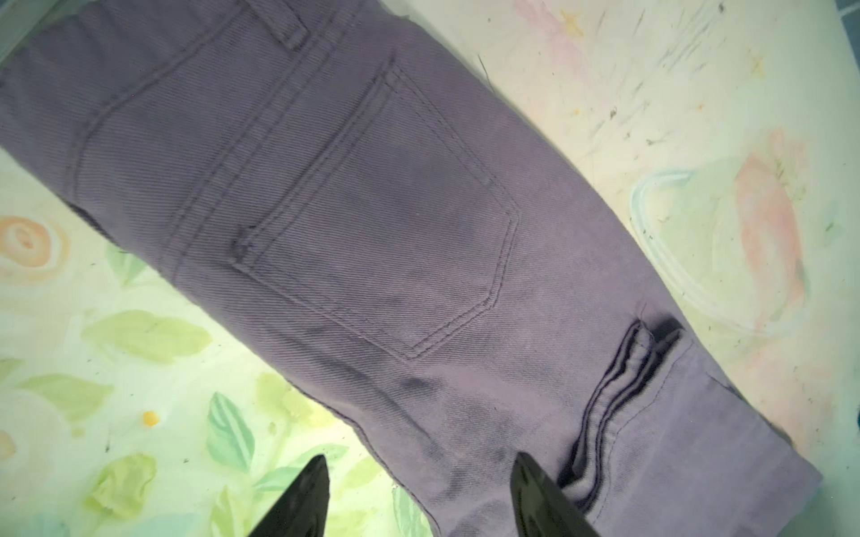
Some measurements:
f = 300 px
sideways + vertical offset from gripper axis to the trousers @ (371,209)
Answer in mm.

left 25 millimeters, up 48 millimeters

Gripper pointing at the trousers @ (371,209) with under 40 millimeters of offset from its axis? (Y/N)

N

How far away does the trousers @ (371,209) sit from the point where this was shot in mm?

170 millimeters

